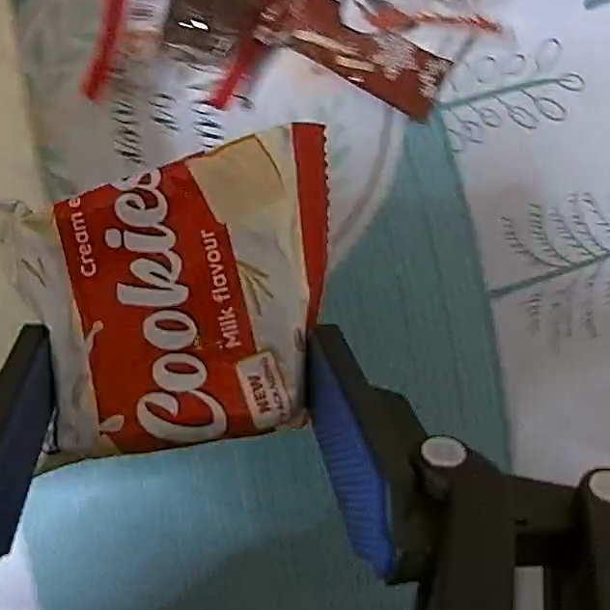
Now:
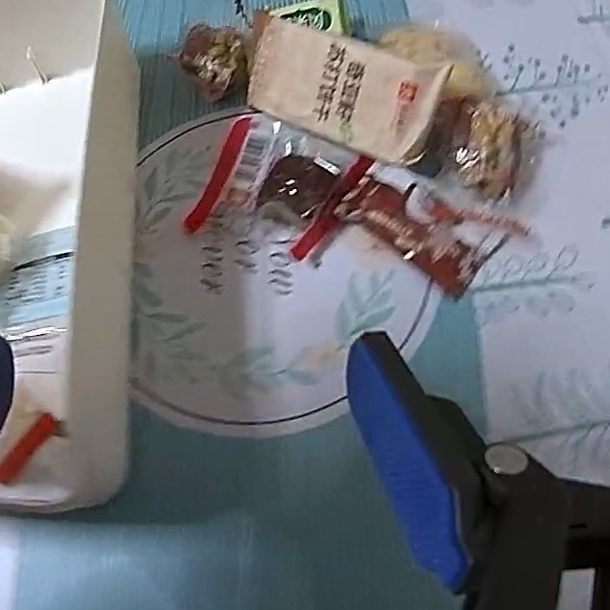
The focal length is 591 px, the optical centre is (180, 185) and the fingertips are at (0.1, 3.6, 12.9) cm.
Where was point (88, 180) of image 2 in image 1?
out of view
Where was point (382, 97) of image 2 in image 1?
out of view
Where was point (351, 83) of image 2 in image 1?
out of view
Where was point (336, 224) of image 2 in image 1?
[262, 51]
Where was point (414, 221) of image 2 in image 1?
[356, 34]
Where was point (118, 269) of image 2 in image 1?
[15, 169]
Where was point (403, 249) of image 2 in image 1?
[348, 70]
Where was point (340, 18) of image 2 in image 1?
out of view
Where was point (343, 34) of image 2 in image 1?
out of view
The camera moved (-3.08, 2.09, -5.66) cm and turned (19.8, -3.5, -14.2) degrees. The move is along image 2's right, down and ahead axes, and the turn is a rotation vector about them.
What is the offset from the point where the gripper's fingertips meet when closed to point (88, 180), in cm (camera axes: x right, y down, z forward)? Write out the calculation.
Match in image 1: out of view, so can't triangulate
Estimated depth: about 26.5 cm
Right of the camera = (x - centre x) * depth / focal length = (88 - 180) * 26.5 / 591 = -4.1 cm
Down from the camera = (y - centre y) * depth / focal length = (180 - 185) * 26.5 / 591 = -0.2 cm
From the fingertips = (right, down, depth) - fingertips = (-4.1, -0.2, 26.5) - (0.1, 3.6, 12.9) = (-4.2, -3.8, 13.6) cm
Between the fingers? no
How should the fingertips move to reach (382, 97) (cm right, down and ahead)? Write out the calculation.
Match in image 1: out of view, so can't triangulate
Estimated depth: about 30.8 cm
Right of the camera: about 11.1 cm
Down from the camera: about -4.8 cm
From the fingertips = (right, down, depth) - fingertips = (11.1, -4.8, 30.8) - (0.1, 3.6, 12.9) = (11.0, -8.4, 17.9) cm
Between the fingers? no
